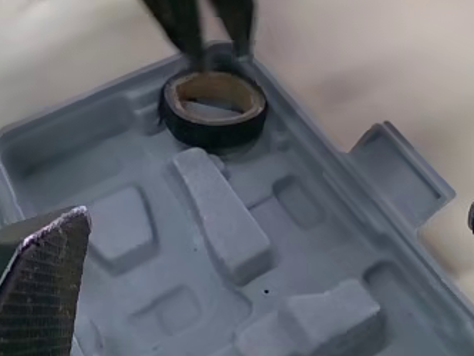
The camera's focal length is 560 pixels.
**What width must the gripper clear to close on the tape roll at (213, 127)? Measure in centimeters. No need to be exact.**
That'd be about 5cm.

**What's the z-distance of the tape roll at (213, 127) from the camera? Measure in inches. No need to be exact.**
It's roughly 9in from the lens.

